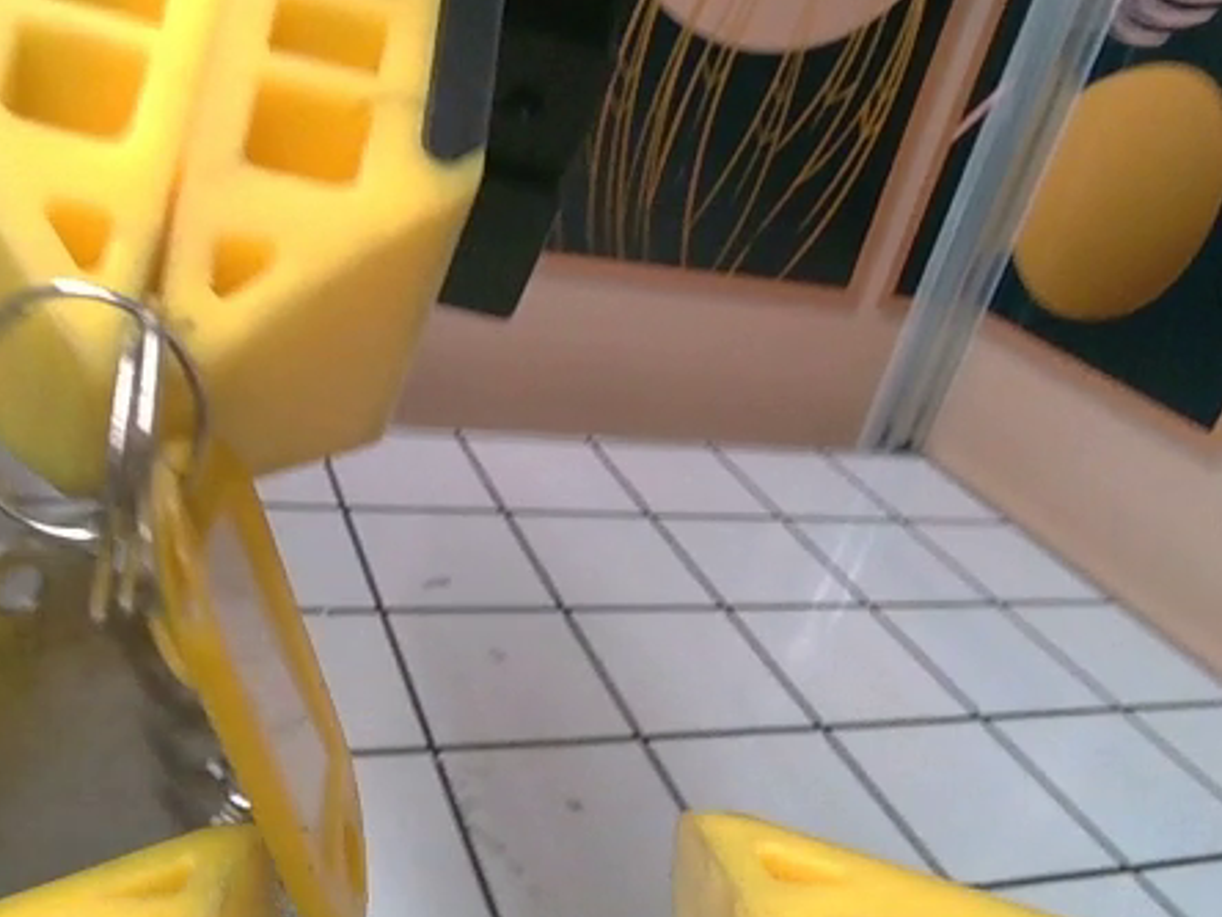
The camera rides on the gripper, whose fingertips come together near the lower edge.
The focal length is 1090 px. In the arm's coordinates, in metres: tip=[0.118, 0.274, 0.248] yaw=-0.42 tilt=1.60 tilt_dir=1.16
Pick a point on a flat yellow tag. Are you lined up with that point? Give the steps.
Flat yellow tag: at (265, 700)
Going straight down, the gripper lands: below the picture
Offset right in the picture ≈ -0.020 m
Offset up in the picture ≈ -0.001 m
Picture right, in the arm's axes = (cos(yaw), sin(yaw)) = (cos(-0.42), sin(-0.42)) = (0.913, -0.408)
Picture up, in the arm's axes = (-sin(yaw), cos(yaw)) = (0.408, 0.913)
Move = offset right × picture right + offset up × picture up = -0.020 × (0.913, -0.408) + (-0.001) × (0.408, 0.913) = (-0.019, 0.007) m
New position = tip + move = (0.118, 0.274) + (-0.019, 0.007) = (0.099, 0.281) m
Distance to move = √((-0.019)² + 0.007²) = 0.02025 m
Lined up (within 0.02 m)? 0.02025 ≥ 0.02, so no
